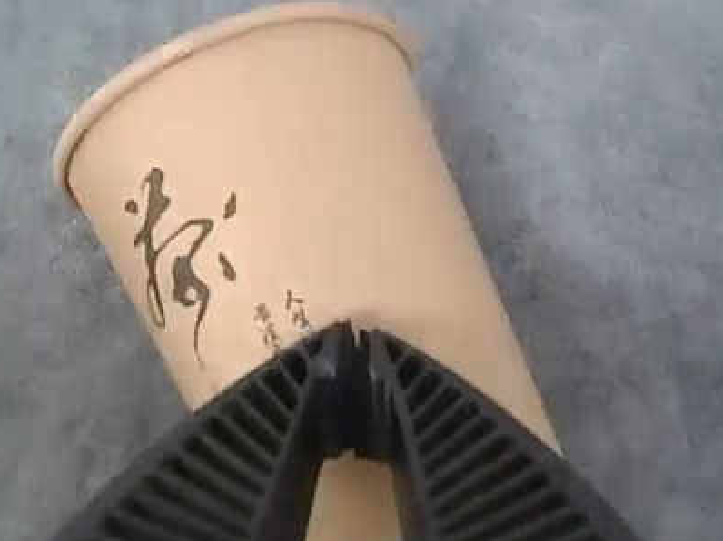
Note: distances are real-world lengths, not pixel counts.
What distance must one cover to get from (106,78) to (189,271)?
3.75 inches

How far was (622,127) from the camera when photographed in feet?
0.637

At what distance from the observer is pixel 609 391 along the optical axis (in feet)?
0.562

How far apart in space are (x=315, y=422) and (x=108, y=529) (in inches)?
1.29

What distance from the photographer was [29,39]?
0.222 meters

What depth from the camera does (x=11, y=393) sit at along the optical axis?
0.184 m

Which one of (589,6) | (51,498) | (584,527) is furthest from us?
(589,6)

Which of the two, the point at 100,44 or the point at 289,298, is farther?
the point at 100,44

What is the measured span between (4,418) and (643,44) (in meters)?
0.174

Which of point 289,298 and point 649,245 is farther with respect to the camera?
point 649,245

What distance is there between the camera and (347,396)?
125mm

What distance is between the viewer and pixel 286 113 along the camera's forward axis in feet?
0.457

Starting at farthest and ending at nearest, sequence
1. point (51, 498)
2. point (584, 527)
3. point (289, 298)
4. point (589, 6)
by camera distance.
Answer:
point (589, 6), point (51, 498), point (289, 298), point (584, 527)

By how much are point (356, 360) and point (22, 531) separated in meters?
0.088

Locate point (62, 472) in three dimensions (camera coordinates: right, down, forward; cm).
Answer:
(-6.1, 4.1, 17.6)

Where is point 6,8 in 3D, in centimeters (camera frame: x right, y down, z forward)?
(-9.7, -7.2, 22.7)

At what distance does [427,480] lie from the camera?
0.321 ft

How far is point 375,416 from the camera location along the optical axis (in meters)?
0.121

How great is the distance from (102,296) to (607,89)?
13.0cm

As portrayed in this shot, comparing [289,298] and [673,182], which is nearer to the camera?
[289,298]

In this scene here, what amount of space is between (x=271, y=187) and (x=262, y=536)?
63mm

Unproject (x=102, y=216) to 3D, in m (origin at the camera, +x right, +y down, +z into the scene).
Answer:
(-0.046, -0.010, 0.150)

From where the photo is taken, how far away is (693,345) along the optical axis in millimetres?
173
